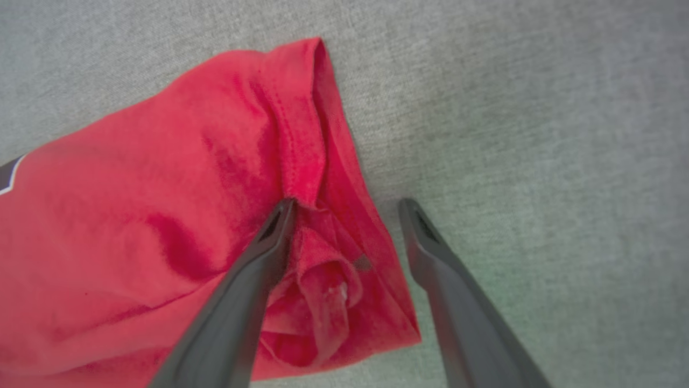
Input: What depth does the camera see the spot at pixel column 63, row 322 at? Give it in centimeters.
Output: About 12.1cm from the camera.
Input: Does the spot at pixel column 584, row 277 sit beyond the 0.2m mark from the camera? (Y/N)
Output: N
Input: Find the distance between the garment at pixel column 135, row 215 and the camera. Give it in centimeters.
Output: Around 10.1cm.
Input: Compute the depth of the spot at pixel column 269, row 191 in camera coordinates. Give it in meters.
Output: 0.099m from the camera.
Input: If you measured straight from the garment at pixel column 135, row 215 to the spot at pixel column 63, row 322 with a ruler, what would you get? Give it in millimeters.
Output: The distance is about 81mm.
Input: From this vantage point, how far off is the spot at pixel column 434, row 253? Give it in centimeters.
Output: It's roughly 7.6cm from the lens.
